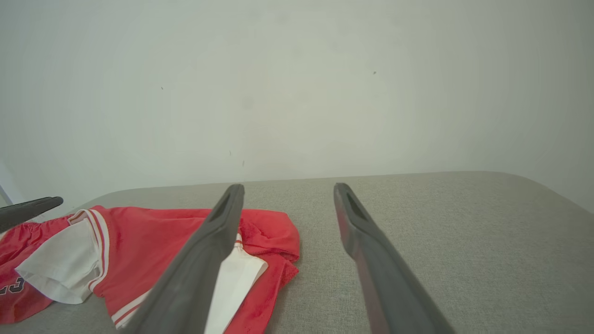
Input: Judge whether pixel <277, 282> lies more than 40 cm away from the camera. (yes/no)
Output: No
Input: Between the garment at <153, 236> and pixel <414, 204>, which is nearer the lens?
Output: The garment at <153, 236>
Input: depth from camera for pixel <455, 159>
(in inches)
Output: 21.6 in
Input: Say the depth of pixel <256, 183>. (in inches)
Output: 20.5 in
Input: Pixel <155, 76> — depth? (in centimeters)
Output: 60.3 cm
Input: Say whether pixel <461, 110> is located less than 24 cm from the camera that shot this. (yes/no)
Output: No
